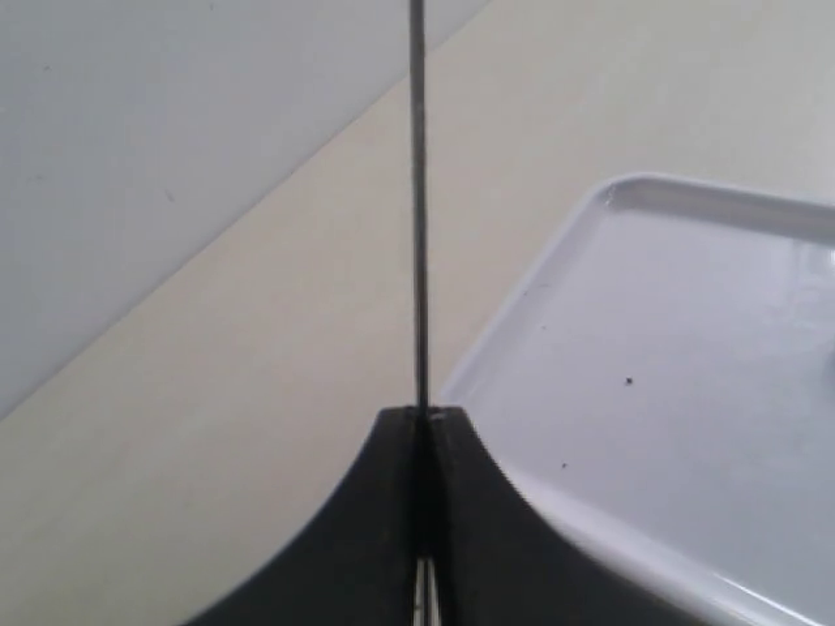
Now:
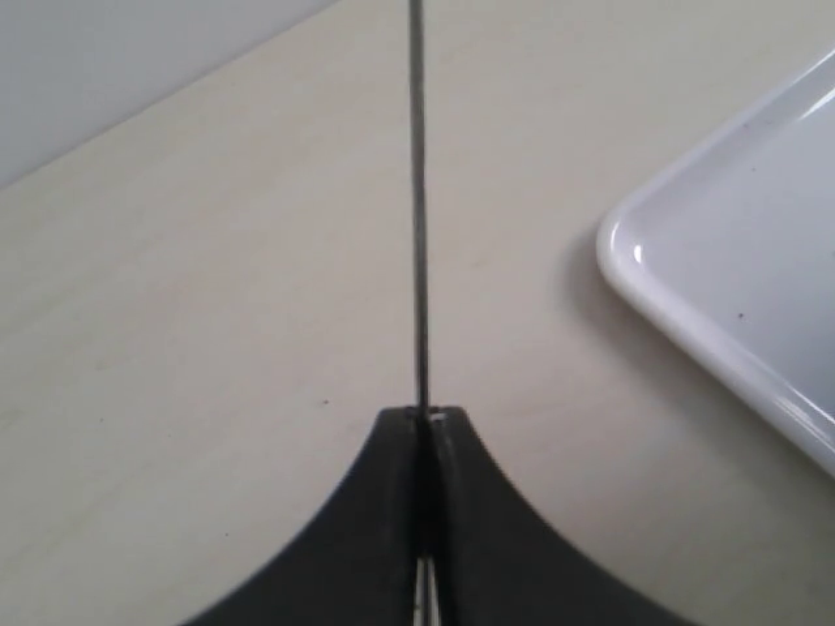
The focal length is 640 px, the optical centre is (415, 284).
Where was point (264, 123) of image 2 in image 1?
[111, 409]
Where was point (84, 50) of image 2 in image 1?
out of view
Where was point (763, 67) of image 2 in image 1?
[531, 241]
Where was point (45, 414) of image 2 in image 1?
out of view
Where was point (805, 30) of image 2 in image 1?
[555, 203]
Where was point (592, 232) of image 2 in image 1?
hidden
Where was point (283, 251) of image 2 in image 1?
[139, 536]
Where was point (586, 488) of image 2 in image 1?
out of view
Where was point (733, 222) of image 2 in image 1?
[538, 381]
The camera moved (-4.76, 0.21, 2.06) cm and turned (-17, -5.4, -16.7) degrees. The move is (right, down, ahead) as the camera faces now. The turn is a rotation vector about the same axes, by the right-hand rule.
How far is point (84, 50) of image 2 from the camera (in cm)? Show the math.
In image 1: out of view, so can't triangulate
Estimated depth ≈ 33.2 cm
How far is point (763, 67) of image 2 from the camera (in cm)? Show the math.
In image 1: (531, 241)
Lens distortion: small
Corrected for the turn = (531, 241) rotated by (17, 5.4, 16.7) degrees = (640, 89)
Disparity in x = 640 - 763 = -123 px
Pixels from centre = 640 - 415 = 225 px
Depth = (focal length · move right - pixels from centre · move ahead) / disparity = (640 · (-4.76) - 225 · 2.06) / (-123) = (-3046.4 - 463.5) / (-123) = -3509.9 / (-123) = 28.5 cm
